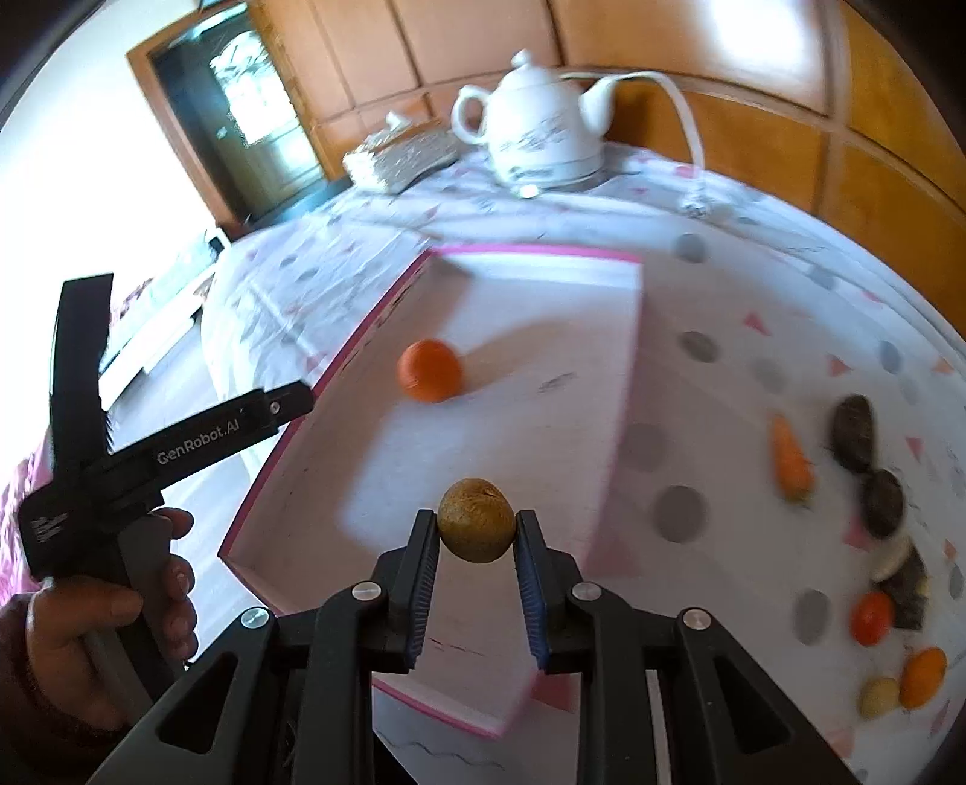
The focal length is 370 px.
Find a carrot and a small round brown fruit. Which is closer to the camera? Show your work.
Carrot: pixel (791, 462), depth ≈ 14.7 cm
Small round brown fruit: pixel (477, 529), depth ≈ 10.5 cm
Comparison: 10.5 < 14.7
Closer to the camera: small round brown fruit
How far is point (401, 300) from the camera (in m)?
0.292
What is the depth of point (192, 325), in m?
1.776
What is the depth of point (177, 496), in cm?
101.2
